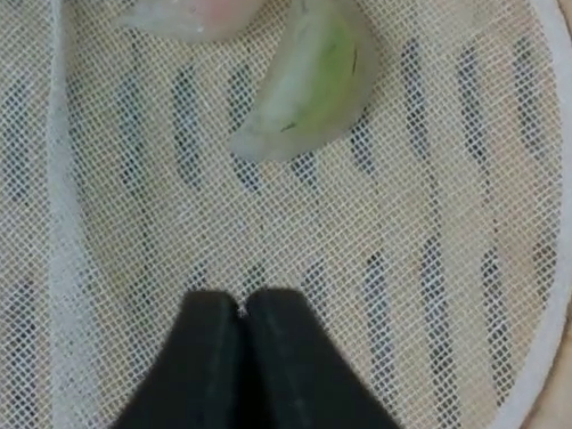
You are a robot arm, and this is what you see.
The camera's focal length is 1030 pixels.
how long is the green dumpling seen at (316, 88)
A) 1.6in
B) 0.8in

A)

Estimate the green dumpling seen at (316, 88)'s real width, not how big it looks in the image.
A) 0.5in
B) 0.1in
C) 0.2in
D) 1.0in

D)

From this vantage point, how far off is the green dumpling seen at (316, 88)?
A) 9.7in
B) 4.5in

A)

